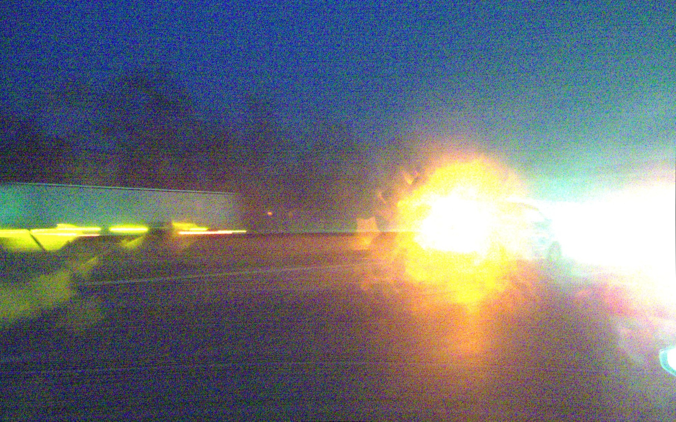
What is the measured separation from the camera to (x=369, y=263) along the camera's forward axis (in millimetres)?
9876

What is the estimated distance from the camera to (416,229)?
8.70 meters

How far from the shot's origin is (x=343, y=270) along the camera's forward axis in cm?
894

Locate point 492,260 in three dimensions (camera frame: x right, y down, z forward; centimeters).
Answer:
(427, 127, 979)

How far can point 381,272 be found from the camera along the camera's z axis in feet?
28.3

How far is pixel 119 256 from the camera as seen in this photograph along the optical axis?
26.5 feet

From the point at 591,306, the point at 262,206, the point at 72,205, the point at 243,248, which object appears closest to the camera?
the point at 591,306

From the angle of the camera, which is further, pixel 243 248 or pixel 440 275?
pixel 243 248

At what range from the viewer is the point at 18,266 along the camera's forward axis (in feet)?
23.2

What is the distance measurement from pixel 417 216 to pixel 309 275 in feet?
9.99

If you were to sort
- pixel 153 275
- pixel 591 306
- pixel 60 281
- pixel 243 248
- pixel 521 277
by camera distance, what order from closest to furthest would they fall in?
1. pixel 591 306
2. pixel 60 281
3. pixel 153 275
4. pixel 521 277
5. pixel 243 248

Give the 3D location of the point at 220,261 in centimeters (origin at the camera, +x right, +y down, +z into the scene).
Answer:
(-314, 120, 908)

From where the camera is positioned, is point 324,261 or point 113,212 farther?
point 113,212

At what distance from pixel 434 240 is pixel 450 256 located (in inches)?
26.8

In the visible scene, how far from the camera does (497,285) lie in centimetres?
748

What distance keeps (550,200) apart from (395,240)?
128 ft

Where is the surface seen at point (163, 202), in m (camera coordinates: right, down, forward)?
(-13.65, -0.83, 26.76)

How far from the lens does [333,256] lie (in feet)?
35.6

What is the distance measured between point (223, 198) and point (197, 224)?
290 centimetres

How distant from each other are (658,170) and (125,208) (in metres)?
59.9

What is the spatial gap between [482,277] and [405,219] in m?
2.27

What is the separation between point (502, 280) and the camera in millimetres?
8088

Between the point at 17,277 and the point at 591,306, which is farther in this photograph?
the point at 17,277
